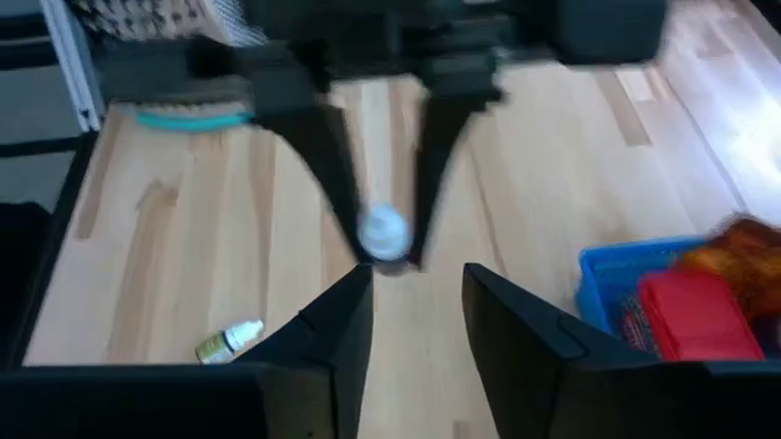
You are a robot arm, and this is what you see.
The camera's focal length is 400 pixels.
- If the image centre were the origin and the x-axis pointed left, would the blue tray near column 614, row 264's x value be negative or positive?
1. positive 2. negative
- 2
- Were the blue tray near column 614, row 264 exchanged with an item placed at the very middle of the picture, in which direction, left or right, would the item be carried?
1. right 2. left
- 1
